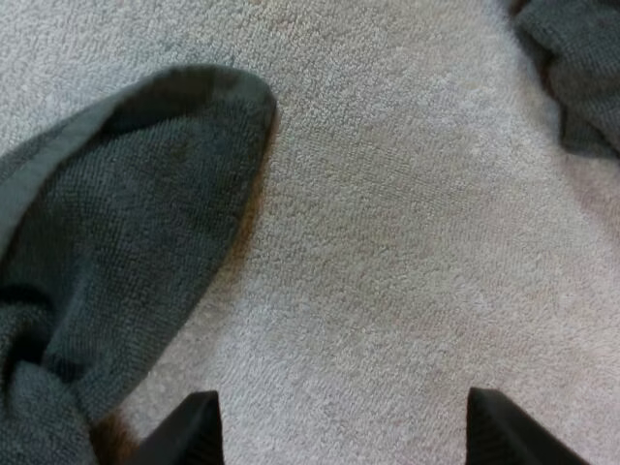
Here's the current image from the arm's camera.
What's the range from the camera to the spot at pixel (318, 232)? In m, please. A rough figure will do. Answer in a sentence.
Looking through the camera, the spot at pixel (318, 232) is about 0.30 m away.
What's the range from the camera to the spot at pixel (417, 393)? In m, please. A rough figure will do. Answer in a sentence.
Looking through the camera, the spot at pixel (417, 393) is about 0.31 m away.
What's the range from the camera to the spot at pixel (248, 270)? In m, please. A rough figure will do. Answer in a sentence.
Looking through the camera, the spot at pixel (248, 270) is about 0.29 m away.
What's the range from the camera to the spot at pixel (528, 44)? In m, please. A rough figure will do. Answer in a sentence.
Looking through the camera, the spot at pixel (528, 44) is about 0.32 m away.
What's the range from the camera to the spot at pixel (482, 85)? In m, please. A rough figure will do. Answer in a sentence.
Looking through the camera, the spot at pixel (482, 85) is about 0.31 m away.
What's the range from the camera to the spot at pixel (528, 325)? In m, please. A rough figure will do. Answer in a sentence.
Looking through the camera, the spot at pixel (528, 325) is about 0.33 m away.
